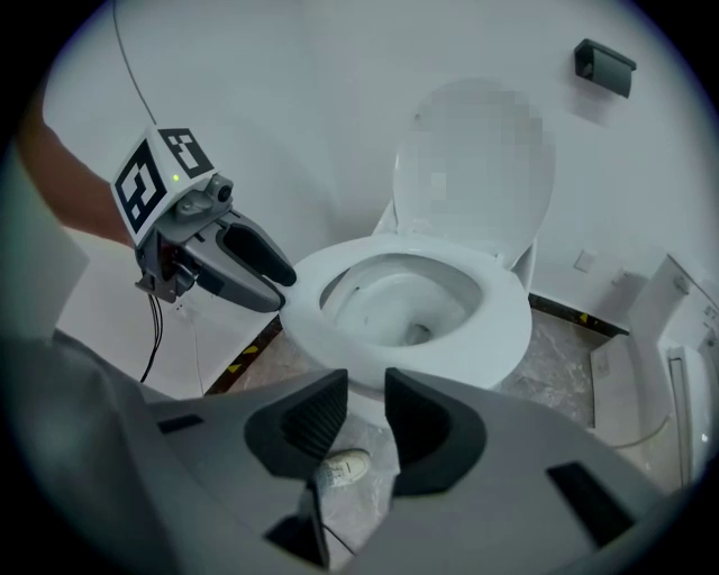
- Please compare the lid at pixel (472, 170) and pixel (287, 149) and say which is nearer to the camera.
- The lid at pixel (472, 170).
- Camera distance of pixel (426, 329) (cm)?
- Around 54.1 cm.
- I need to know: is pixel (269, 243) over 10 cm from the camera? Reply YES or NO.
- YES.
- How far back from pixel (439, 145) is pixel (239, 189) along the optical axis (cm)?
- Around 19.8 cm.
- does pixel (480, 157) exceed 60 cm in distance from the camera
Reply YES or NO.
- NO.
